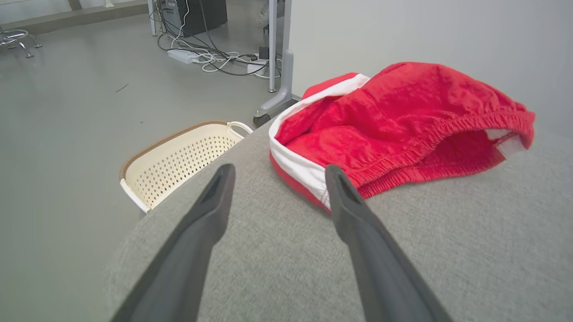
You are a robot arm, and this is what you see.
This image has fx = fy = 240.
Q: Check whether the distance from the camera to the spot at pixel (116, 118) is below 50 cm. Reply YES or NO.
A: NO
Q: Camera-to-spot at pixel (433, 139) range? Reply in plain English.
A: Estimated at 20.3 cm.
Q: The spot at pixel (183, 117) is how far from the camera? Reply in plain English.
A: Around 97.5 cm.
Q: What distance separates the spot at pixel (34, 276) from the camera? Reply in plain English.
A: It's 52.8 cm away.
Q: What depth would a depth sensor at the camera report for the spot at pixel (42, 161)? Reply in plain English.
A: 78.9 cm from the camera.
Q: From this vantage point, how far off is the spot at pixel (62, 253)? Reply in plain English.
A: About 57.2 cm.
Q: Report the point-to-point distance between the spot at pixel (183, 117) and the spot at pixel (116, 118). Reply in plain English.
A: I'd say 27.5 cm.
